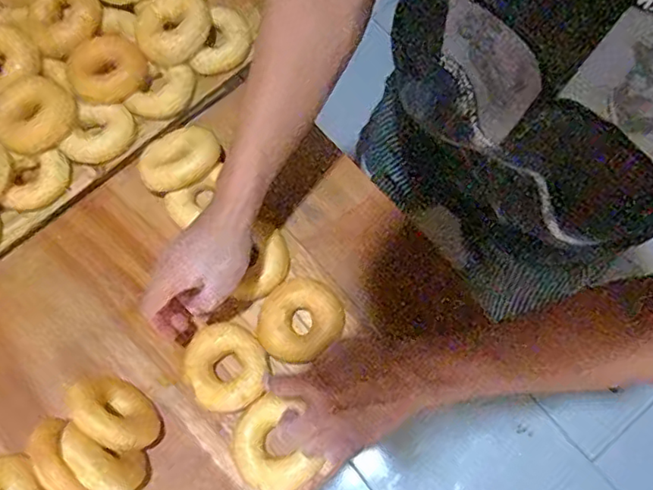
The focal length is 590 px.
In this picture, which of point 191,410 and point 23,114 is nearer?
point 191,410

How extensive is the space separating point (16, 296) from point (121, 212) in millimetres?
148

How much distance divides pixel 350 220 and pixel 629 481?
39.04 inches

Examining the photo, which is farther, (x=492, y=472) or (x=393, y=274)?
(x=492, y=472)

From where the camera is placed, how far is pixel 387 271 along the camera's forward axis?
64.9 cm

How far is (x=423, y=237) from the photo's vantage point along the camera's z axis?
25.74 inches

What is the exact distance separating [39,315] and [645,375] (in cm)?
59.7

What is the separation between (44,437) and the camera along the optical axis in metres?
0.54

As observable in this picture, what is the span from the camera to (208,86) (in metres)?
0.73

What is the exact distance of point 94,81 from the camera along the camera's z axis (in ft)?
2.30

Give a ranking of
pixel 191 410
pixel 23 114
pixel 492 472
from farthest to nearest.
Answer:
pixel 492 472 → pixel 23 114 → pixel 191 410

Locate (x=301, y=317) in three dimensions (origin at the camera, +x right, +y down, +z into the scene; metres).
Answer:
(-0.028, 0.080, 0.653)

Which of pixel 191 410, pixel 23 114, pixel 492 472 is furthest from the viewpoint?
pixel 492 472

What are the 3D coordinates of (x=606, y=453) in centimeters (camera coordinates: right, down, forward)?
(61.3, 45.7, 128.1)

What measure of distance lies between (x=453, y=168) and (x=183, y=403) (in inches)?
15.56

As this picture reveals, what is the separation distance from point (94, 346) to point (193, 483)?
0.18 m

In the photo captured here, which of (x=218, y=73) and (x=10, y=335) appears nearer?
(x=10, y=335)

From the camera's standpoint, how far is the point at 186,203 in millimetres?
700

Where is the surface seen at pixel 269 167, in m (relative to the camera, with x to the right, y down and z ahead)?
(-0.050, -0.068, 0.516)

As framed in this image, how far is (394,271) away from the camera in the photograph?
2.110ft

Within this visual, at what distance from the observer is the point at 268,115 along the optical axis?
494 millimetres

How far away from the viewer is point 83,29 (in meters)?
0.72

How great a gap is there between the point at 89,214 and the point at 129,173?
68mm
